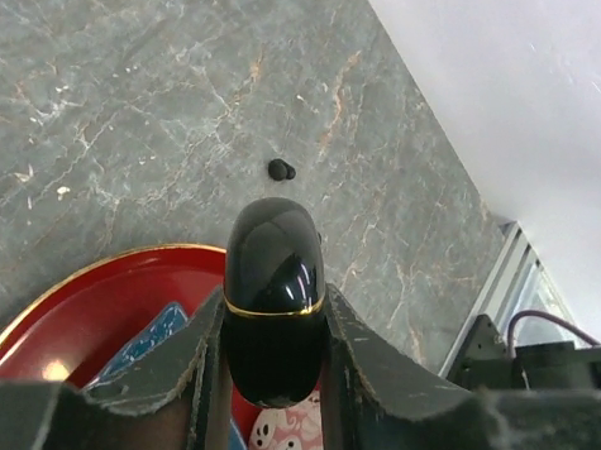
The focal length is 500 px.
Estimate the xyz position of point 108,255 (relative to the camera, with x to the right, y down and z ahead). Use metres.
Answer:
(-0.131, 0.021, 0.331)

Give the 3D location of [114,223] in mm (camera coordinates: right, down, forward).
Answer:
(-130, -1, 341)

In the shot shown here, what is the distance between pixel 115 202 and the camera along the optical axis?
1.134ft

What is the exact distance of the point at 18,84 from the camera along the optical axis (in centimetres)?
32.3

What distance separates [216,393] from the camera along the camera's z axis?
0.092m

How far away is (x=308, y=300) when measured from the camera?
11.2cm

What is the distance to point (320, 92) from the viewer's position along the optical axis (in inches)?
21.10

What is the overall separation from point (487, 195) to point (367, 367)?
2.409 ft

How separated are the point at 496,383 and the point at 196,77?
1.364 ft

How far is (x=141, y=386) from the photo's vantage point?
0.242 feet

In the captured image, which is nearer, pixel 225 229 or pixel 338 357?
pixel 338 357

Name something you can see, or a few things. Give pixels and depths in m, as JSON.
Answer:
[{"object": "glossy black charging case", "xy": [273, 286], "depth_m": 0.109}]

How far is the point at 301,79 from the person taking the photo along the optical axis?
0.521 m

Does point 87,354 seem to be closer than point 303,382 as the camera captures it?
No

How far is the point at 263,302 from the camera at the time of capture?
0.109m

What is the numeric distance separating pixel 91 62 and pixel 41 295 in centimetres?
17.8

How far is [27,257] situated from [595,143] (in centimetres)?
66.3
